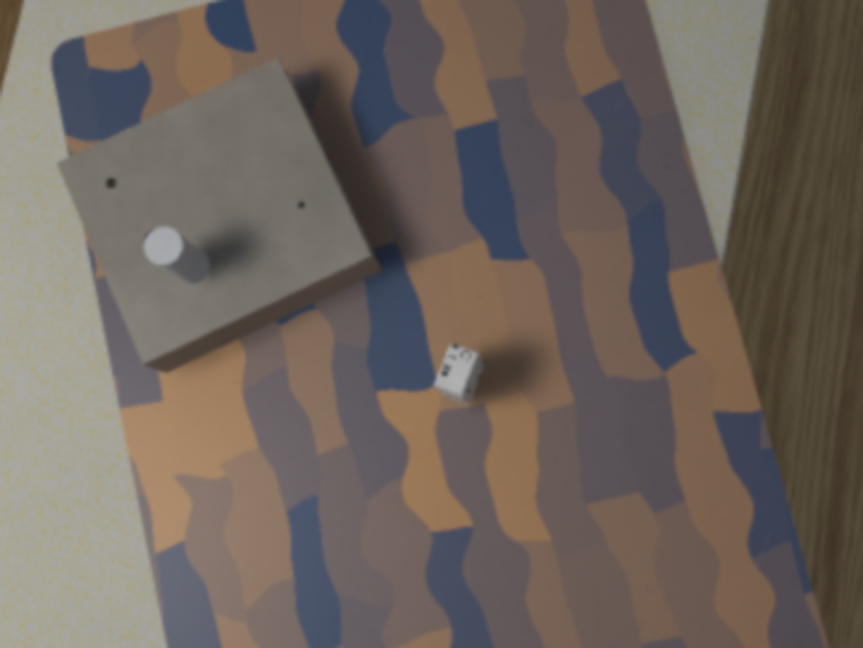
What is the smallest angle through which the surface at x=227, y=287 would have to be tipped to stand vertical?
90°.
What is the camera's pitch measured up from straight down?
12°.
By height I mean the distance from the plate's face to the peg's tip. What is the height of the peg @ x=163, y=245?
5.4 centimetres.
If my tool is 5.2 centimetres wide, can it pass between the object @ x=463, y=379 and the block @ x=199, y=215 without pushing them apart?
Yep.
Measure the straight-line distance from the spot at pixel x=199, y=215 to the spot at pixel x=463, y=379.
20.6 centimetres.
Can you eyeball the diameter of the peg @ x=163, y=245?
2.3 centimetres.
